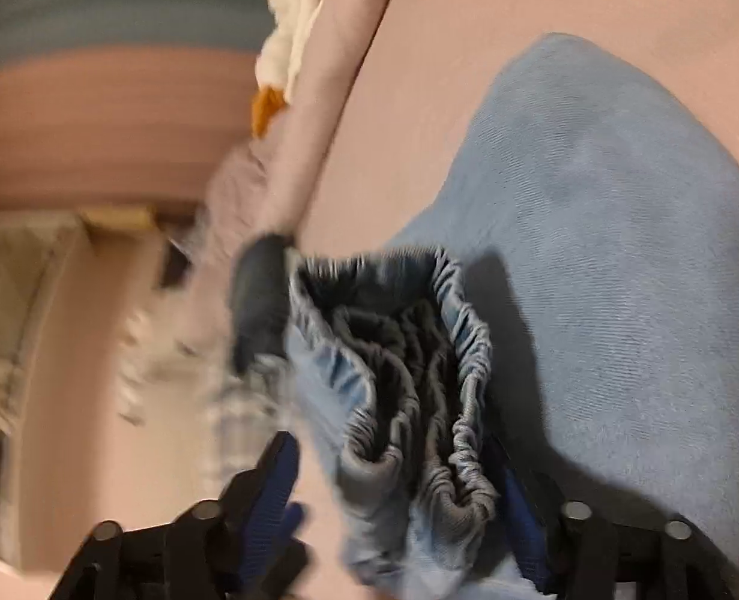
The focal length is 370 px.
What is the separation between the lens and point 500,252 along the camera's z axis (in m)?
0.14

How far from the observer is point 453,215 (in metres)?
0.17

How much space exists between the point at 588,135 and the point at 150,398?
122.5 cm

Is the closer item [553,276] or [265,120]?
[553,276]

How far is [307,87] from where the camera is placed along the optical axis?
44.8 centimetres

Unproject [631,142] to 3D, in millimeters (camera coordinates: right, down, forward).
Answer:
(77, -50, 83)

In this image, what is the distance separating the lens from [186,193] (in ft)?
4.30

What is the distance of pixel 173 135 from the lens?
110.5cm

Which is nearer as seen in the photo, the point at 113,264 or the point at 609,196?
the point at 609,196

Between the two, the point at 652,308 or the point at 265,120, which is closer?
the point at 652,308

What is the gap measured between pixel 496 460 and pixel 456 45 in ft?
0.75

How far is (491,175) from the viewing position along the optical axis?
0.462 ft

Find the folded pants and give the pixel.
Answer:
(383, 467)

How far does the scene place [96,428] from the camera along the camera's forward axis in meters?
0.91

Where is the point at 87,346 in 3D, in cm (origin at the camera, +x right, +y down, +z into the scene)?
(-100.7, 12.8, 102.5)

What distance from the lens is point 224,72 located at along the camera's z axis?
985 mm

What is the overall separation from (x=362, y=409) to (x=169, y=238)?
1.37m

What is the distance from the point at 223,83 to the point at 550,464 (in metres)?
1.32

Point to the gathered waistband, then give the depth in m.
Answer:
[409, 412], 0.101 m
